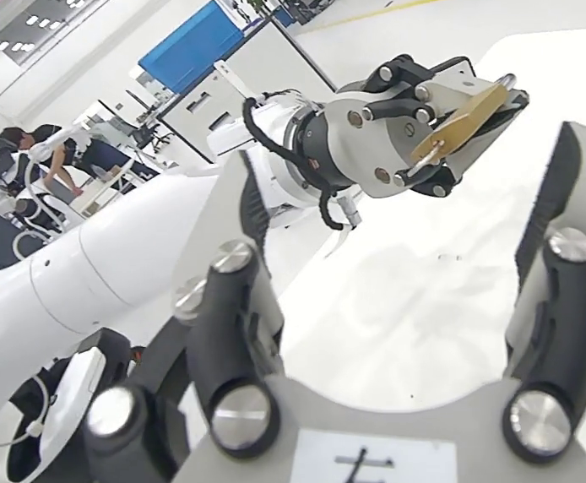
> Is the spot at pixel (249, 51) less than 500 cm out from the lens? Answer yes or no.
Yes
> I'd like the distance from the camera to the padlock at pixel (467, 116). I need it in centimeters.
Roughly 20.4 cm.
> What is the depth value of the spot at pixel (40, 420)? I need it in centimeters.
242.8 cm from the camera.
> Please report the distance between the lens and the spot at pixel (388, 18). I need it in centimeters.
It's about 368.6 cm away.
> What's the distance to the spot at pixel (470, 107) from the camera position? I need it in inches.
8.0 in.
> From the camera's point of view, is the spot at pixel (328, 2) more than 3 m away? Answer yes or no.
Yes
